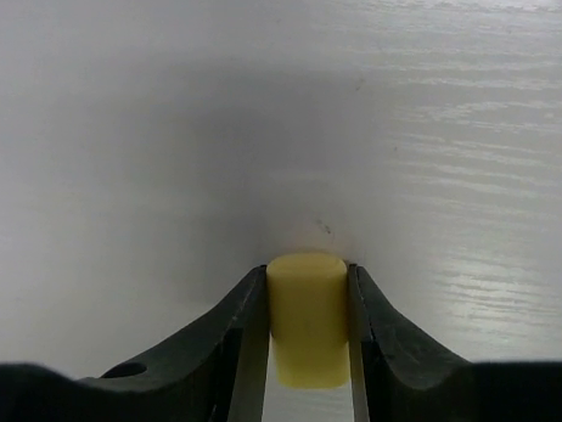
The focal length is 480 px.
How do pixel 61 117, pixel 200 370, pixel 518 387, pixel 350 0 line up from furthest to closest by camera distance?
pixel 61 117
pixel 350 0
pixel 200 370
pixel 518 387

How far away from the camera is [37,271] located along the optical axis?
0.534 feet

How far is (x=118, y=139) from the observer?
0.145 meters

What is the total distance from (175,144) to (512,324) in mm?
118

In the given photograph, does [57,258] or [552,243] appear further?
[57,258]

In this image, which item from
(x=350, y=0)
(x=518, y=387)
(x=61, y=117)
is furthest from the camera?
(x=61, y=117)

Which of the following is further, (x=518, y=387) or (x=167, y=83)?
(x=167, y=83)

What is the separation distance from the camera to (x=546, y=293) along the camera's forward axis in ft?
0.465

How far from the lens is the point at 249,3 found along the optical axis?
0.128 meters

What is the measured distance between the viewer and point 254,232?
0.148m

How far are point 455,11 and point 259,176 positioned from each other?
0.070 meters

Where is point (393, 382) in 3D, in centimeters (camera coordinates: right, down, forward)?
(1.5, 2.4, 6.5)

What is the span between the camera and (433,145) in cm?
13.3

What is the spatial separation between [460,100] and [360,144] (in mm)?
30

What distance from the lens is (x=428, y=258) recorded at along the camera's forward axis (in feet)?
0.470

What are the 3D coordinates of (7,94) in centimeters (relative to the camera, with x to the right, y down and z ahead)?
(-7.8, -3.4, 14.5)

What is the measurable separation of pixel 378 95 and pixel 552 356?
4.02 inches

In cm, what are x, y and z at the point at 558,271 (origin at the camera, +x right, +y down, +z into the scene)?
(8.5, 1.9, 13.9)

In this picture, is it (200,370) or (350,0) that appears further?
(350,0)

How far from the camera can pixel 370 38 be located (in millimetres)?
126

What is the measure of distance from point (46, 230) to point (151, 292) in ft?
0.123

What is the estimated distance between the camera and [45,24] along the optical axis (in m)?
0.137

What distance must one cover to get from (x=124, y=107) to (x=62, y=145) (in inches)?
0.91
